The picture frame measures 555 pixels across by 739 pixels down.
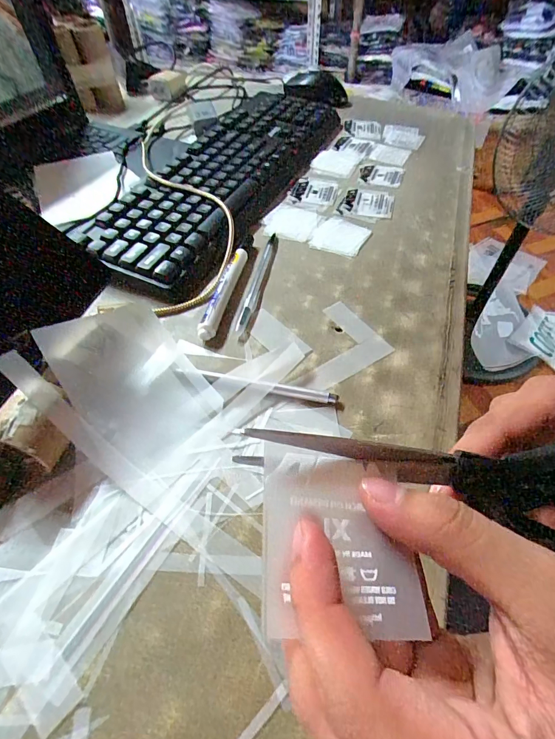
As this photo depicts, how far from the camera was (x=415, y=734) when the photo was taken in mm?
76

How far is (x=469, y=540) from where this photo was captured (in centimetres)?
10.4

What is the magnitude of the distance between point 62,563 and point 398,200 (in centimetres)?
46.8

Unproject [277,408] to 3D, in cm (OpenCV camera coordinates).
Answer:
(0.0, 2.8, 26.3)

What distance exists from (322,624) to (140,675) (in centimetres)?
13.6

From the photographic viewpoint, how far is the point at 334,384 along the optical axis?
0.274m

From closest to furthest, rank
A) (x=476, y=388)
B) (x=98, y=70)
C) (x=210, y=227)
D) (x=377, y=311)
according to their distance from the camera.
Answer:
(x=377, y=311)
(x=210, y=227)
(x=98, y=70)
(x=476, y=388)

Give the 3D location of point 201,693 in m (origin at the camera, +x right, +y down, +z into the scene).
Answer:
(-0.034, 0.147, 0.166)

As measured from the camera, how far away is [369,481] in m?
0.125

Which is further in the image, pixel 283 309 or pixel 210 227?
pixel 210 227

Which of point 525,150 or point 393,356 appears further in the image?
point 525,150

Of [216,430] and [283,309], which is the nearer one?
[216,430]

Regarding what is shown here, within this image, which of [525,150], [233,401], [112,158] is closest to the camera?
[233,401]

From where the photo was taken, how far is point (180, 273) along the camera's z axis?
0.339 m

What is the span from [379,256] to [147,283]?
0.230m

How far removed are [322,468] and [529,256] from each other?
1.937 metres

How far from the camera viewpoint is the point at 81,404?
233 millimetres

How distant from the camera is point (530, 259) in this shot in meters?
1.624

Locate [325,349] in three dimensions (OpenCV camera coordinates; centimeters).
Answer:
(3.9, -1.6, 29.8)

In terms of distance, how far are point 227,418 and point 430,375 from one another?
15.5cm

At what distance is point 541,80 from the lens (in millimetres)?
1870

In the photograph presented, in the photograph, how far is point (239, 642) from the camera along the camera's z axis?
0.178 metres

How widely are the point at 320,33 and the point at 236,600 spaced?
2.845 m
